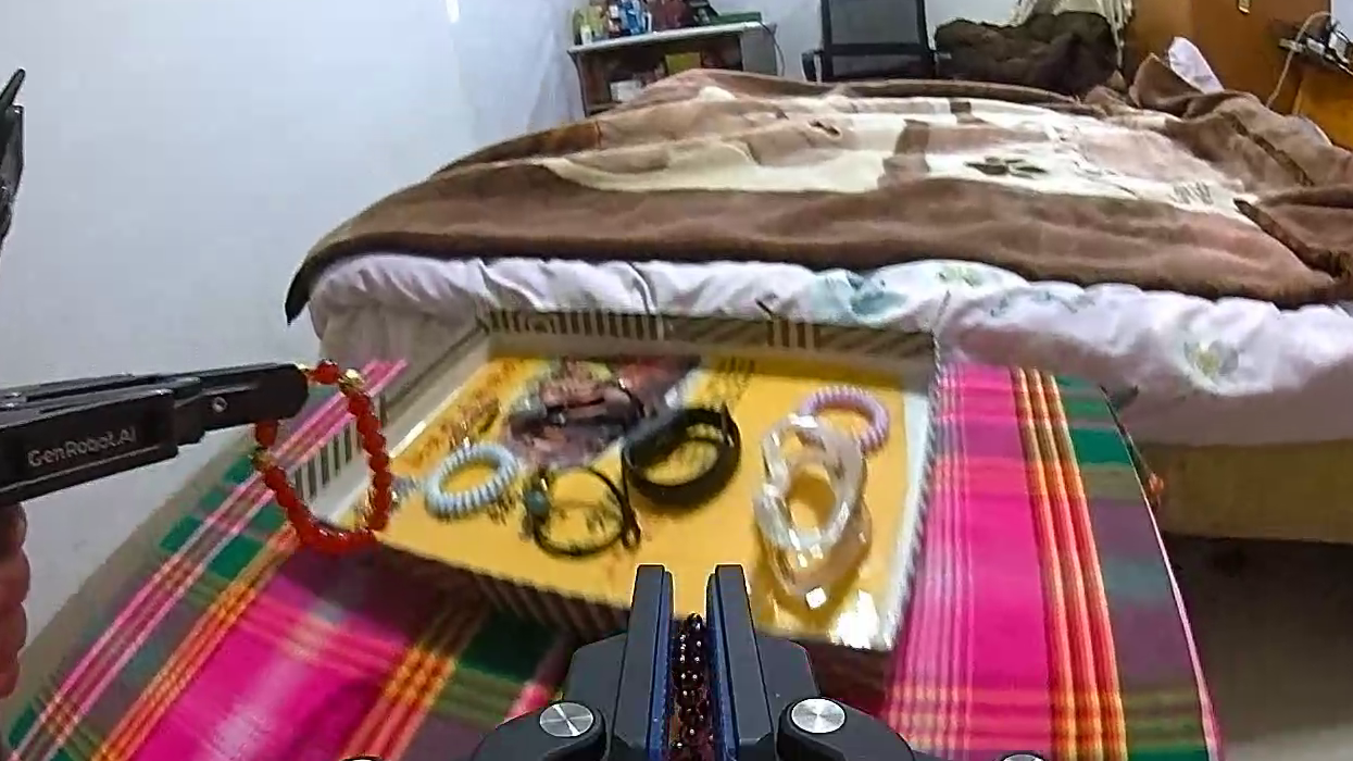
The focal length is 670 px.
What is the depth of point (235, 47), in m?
1.11
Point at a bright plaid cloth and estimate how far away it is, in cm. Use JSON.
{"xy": [254, 663], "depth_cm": 26.8}
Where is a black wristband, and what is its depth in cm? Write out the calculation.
Position in the image: (665, 432)
Endpoints: (622, 457), (739, 457)
Size in pixels = 739 - 622 = 117 px
Physical size ~ 6.0 cm
Distance = focal length * physical size / size in pixels = 670 * 6.0 / 117 = 34.4 cm
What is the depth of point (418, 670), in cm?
26.3
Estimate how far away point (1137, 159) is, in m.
1.02
